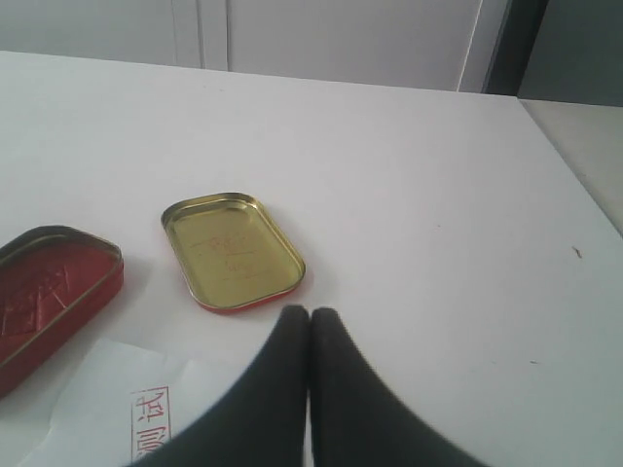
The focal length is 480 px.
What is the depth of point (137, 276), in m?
0.372
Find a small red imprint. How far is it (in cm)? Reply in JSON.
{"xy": [149, 423], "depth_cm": 27.6}
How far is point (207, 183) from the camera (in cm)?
48.5
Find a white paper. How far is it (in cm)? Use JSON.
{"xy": [98, 399], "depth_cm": 28.8}
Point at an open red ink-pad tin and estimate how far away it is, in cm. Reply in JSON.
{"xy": [49, 293], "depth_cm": 33.6}
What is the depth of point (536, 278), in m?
0.393
